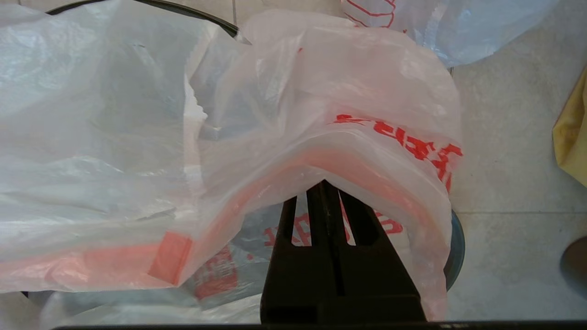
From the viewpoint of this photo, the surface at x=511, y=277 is 48.7 centimetres away.
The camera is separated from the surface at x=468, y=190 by 44.9 centimetres.
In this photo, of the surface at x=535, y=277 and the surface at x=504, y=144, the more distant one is the surface at x=535, y=277.
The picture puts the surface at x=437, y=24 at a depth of 25.8 centimetres.
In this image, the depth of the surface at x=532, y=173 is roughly 43.3 centimetres.
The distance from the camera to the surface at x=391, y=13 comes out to 28.4 centimetres.
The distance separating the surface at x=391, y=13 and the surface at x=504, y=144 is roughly 27.6 centimetres.
